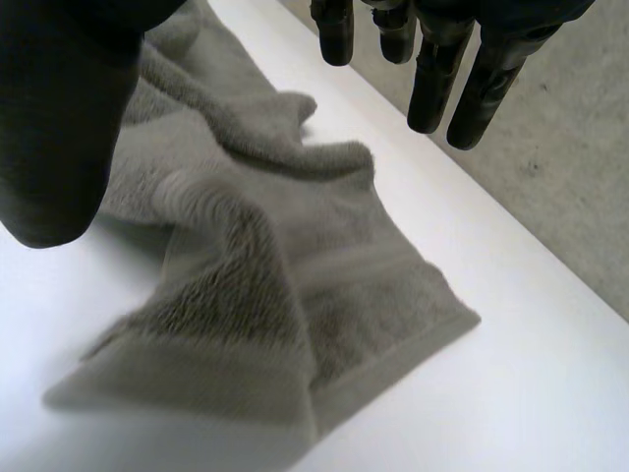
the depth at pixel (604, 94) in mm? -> It's roughly 531mm from the lens.
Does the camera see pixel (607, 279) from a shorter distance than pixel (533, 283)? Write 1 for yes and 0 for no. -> 0
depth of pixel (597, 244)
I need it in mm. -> 569mm.
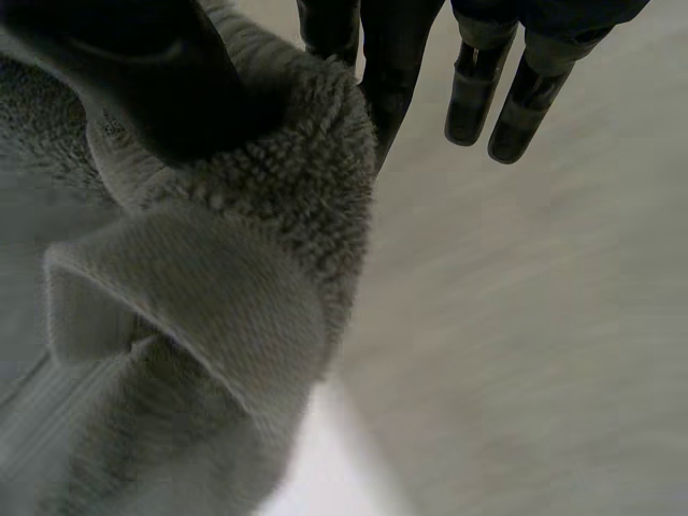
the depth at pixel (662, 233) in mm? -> It's roughly 456mm from the lens.
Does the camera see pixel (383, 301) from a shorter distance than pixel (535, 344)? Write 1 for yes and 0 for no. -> 0
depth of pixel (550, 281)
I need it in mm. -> 497mm.
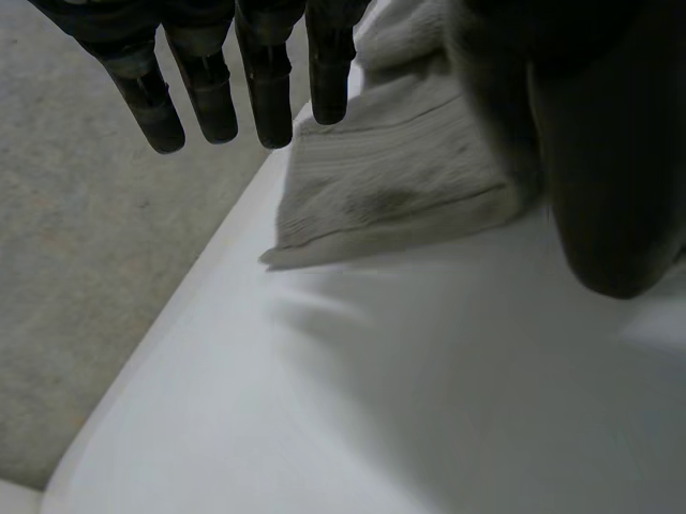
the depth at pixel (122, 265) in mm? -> It's roughly 554mm from the lens.
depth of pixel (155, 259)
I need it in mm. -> 574mm.
